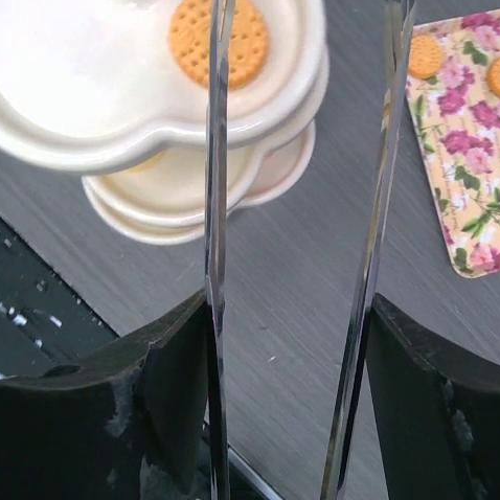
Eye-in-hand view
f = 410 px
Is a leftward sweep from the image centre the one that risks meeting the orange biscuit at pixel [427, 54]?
no
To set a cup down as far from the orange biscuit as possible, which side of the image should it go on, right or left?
left
